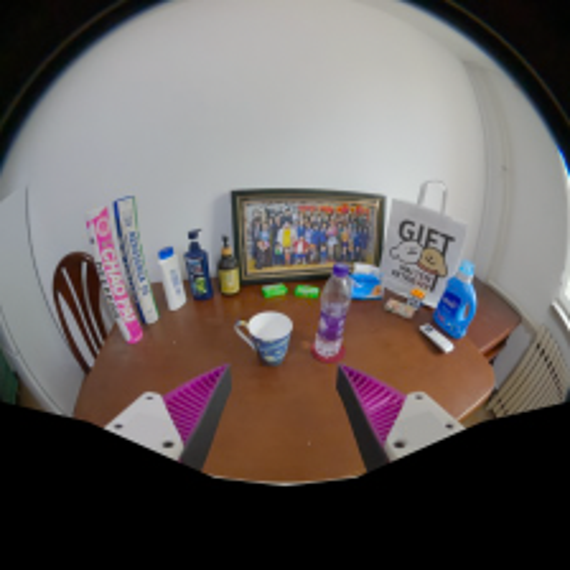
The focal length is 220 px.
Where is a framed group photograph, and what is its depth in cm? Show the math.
Pixel: (278, 235)
Edge pixels: (306, 193), (313, 277)
Apparent size = √((313 − 306)² + (277 − 193)²) = 84 px
True size ≈ 32.1 cm
Distance = focal length × true size / apparent size = 220 × 32.1 / 84 = 84.1 cm
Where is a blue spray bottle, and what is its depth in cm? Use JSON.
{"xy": [197, 258], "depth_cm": 65.0}
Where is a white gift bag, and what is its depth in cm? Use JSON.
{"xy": [423, 245], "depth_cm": 66.2}
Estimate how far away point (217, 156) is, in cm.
66.7
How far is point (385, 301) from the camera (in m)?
0.744
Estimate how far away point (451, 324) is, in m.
0.555
